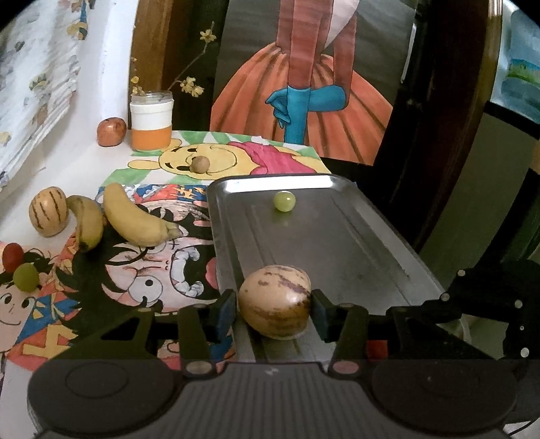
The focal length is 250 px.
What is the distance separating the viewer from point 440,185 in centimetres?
67.5

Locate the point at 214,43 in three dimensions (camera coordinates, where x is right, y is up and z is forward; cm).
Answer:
(-16.3, 53.5, 54.2)

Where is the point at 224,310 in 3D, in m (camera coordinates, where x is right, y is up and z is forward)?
(-0.023, -0.037, 0.114)

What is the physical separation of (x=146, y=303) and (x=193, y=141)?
1.250ft

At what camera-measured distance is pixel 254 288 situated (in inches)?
5.43

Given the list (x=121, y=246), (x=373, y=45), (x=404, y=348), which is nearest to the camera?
(x=404, y=348)

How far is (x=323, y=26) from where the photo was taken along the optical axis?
540mm

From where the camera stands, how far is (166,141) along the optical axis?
0.420m

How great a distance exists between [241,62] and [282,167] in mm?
417

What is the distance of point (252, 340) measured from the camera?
15.7 centimetres

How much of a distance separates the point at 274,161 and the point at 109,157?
0.313 m

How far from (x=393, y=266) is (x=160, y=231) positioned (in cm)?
23.6

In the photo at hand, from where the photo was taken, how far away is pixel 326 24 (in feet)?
1.762

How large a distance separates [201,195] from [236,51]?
0.537 metres

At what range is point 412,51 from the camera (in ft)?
1.947

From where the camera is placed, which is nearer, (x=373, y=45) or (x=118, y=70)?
(x=118, y=70)

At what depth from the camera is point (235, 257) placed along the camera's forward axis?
226 millimetres

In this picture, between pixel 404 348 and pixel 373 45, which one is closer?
pixel 404 348

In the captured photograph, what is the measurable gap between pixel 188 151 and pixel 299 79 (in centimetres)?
44.4

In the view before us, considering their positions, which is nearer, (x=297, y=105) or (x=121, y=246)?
(x=121, y=246)

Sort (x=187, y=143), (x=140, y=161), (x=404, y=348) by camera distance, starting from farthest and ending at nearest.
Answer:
(x=187, y=143) → (x=140, y=161) → (x=404, y=348)

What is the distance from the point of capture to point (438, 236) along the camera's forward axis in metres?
0.699

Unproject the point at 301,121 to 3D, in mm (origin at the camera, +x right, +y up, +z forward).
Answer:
(93, 351, 732)
